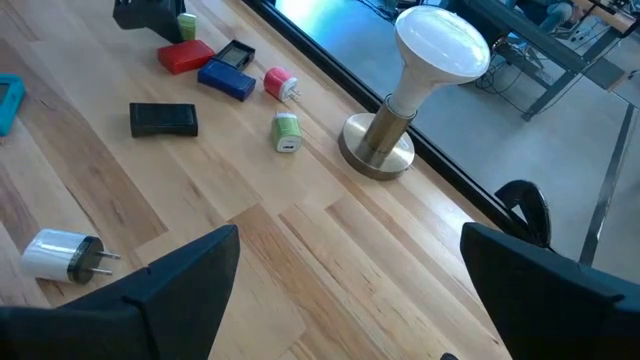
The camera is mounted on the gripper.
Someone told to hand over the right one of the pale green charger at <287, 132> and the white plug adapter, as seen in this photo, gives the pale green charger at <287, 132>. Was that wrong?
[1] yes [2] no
[2] no
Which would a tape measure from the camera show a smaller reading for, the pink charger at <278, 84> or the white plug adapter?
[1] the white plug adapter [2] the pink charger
[1] the white plug adapter
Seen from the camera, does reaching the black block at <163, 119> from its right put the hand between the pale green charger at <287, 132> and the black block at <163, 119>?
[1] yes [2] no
[1] yes
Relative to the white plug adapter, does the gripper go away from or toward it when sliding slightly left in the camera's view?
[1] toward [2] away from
[1] toward
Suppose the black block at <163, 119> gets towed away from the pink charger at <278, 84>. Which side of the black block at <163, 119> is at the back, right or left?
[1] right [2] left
[1] right
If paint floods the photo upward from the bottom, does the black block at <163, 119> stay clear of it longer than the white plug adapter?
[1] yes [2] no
[1] yes
